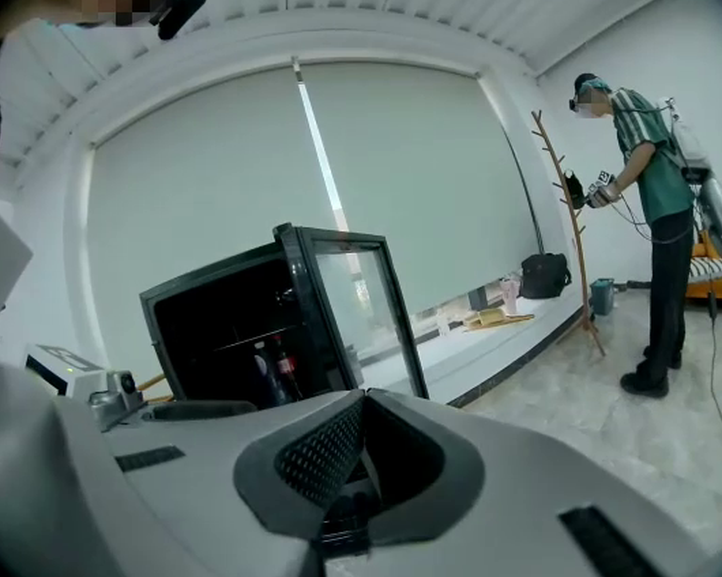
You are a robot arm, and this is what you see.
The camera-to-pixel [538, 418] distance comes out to seventy-five centimetres.
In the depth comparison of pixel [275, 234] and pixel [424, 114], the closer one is pixel [275, 234].
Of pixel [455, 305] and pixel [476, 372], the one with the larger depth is pixel [455, 305].
